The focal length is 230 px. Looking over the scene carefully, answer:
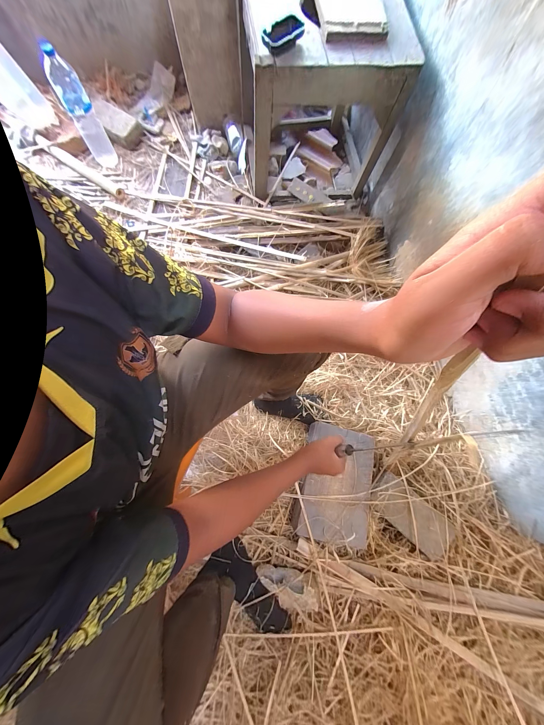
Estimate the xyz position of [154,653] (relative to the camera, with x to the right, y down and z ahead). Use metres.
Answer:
(-0.150, 0.373, 0.296)

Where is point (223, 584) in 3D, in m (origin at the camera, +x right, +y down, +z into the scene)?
(-0.105, 0.480, 0.501)

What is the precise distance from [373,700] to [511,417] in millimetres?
672

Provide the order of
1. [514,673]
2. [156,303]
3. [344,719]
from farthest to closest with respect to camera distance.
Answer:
[514,673] → [344,719] → [156,303]

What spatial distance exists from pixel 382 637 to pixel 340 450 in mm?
443

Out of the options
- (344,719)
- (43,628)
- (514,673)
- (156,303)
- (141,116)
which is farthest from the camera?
(141,116)

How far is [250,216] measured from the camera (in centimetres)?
86.4

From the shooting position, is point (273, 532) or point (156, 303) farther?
point (273, 532)

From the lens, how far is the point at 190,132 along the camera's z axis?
95.4 centimetres

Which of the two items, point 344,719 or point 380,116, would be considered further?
point 380,116

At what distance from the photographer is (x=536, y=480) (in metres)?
0.528

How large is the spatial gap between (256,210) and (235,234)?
11.7 centimetres

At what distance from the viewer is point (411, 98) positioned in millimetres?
628

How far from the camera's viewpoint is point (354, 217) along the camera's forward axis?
0.899m

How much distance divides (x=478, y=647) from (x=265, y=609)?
0.505 m

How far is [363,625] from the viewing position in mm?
547

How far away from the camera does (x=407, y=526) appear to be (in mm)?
604

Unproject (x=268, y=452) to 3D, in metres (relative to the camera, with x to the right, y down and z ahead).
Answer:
(-0.011, 0.262, 0.674)

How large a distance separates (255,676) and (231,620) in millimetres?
116

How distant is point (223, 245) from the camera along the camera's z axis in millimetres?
847

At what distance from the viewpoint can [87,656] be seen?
11.17 inches

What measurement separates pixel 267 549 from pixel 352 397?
0.496 m
